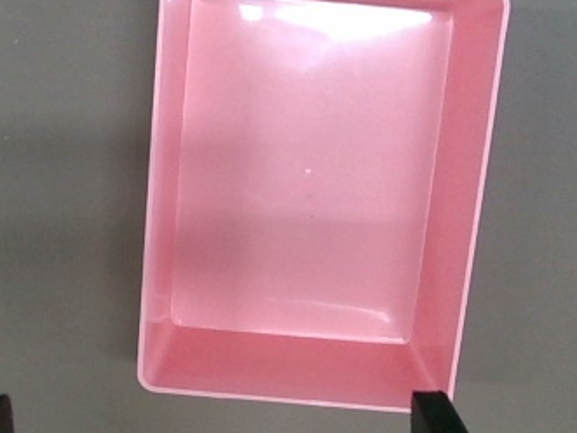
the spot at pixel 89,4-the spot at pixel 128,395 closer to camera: The spot at pixel 89,4
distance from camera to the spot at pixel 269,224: 0.59 m
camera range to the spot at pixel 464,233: 0.51 m
